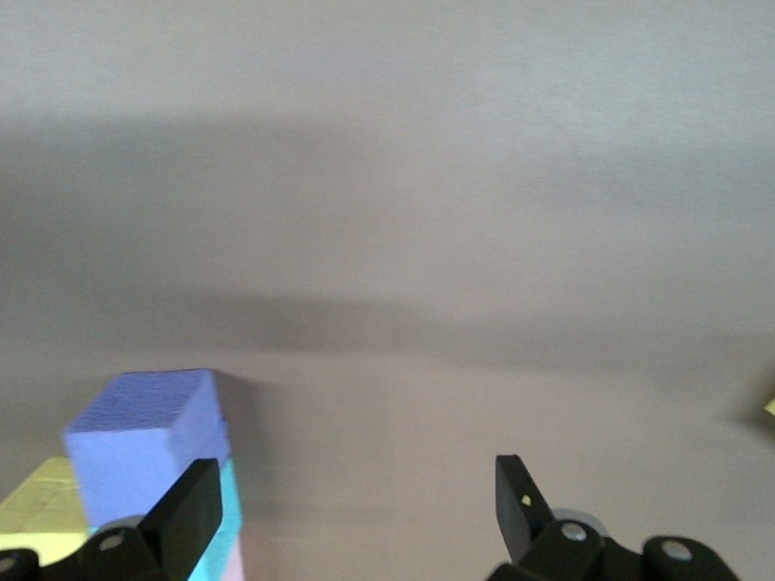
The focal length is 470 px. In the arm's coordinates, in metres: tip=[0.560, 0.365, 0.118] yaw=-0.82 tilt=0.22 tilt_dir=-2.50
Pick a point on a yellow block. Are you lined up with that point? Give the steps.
Yellow block: at (41, 515)
Going straight down, the gripper lands at: (375, 325)
Offset right in the picture: about -0.191 m
Offset up in the picture: about -0.098 m
Picture right, in the arm's axes = (cos(yaw), sin(yaw)) = (cos(-0.82), sin(-0.82)) = (0.682, -0.731)
Picture up, in the arm's axes = (-sin(yaw), cos(yaw)) = (0.731, 0.682)
Move = offset right * picture right + offset up * picture up = -0.191 * (0.682, -0.731) + (-0.098) * (0.731, 0.682) = (-0.202, 0.073) m
Target = tip + move = (0.560, 0.365) + (-0.202, 0.073) = (0.358, 0.438) m
Length of the move = sqrt((-0.202)^2 + 0.073^2) = 0.215 m
Lined up (within 0.02 m)? 0.215 >= 0.02, so no
